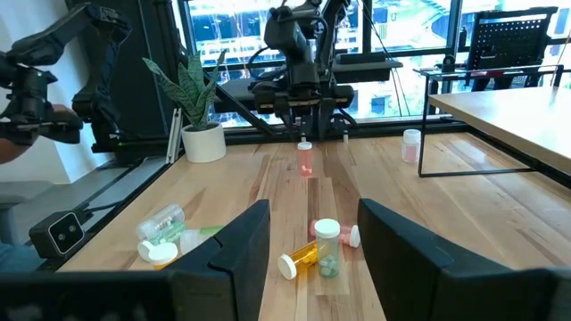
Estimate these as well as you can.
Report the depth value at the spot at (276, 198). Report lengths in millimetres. 488 millimetres
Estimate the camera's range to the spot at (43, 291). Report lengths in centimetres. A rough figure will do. 4 centimetres
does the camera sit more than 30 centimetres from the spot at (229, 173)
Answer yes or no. yes
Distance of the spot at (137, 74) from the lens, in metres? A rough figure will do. 0.84 metres
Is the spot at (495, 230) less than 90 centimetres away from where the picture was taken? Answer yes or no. yes
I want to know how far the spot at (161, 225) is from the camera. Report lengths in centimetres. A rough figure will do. 39 centimetres
